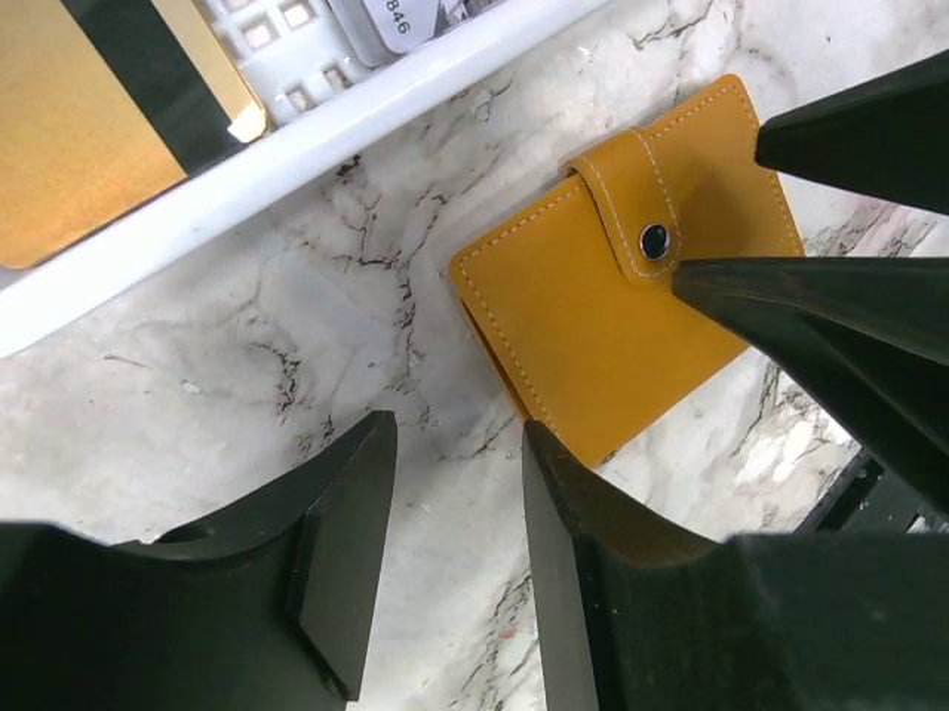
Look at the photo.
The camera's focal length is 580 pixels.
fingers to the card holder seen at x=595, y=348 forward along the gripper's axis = 2 centimeters
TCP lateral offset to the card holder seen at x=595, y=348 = 4 centimeters to the right
